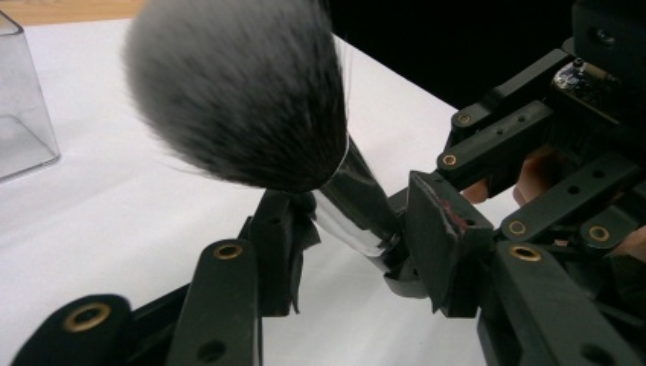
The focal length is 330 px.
The point at x=488, y=118 lies at roughly 0.142 m from the camera.
The camera sees the point at x=462, y=162 at a depth of 0.133 m.
In terms of distance to the camera, between the point at x=613, y=263 and the point at x=110, y=238 the larger belongs to the point at x=110, y=238.
The direct distance between the point at x=613, y=263 and the point at x=150, y=171 works out to 0.255 m.
The camera is separated from the point at x=150, y=171 by 0.237 m.
